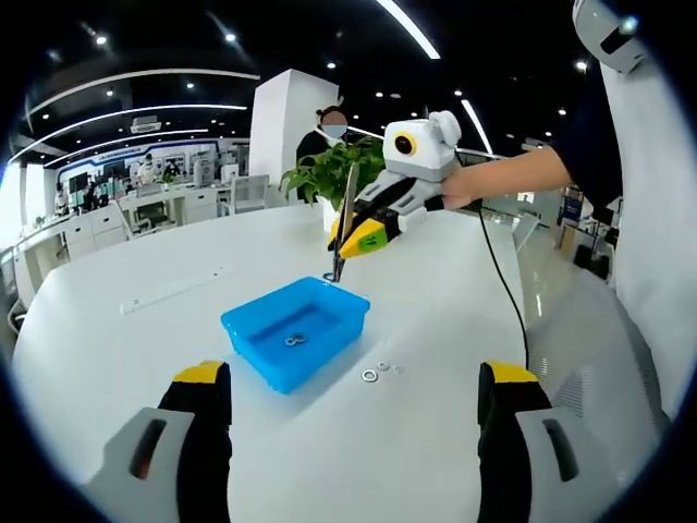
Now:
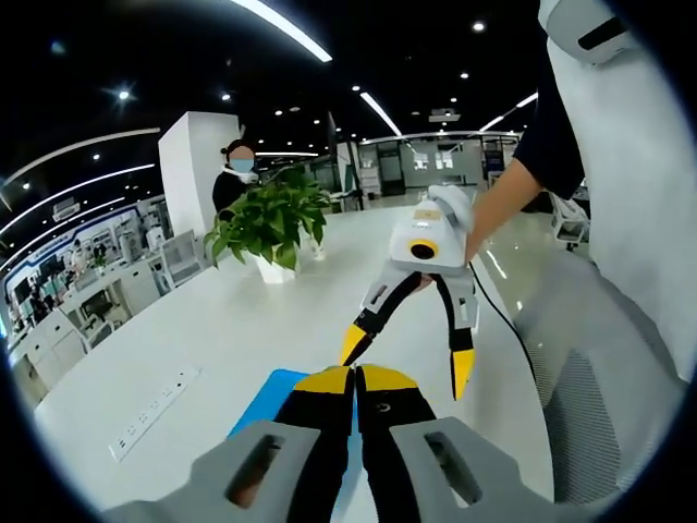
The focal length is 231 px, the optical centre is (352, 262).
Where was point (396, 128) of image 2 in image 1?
[489, 145]
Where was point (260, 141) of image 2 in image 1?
[355, 116]
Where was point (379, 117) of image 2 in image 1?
[475, 128]
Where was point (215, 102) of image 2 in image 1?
[319, 67]
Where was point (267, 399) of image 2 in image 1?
[289, 296]
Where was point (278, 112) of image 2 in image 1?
[379, 94]
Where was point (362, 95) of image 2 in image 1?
[462, 101]
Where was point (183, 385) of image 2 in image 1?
[218, 275]
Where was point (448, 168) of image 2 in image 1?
[527, 202]
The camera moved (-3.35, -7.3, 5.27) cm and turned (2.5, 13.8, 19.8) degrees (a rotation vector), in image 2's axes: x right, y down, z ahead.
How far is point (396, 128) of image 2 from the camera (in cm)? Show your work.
In image 1: (489, 145)
Lens distortion: too large to triangulate
Depth: about 500.1 cm
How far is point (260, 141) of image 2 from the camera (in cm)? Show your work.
In image 1: (355, 116)
Lens distortion: too large to triangulate
Depth: about 439.4 cm
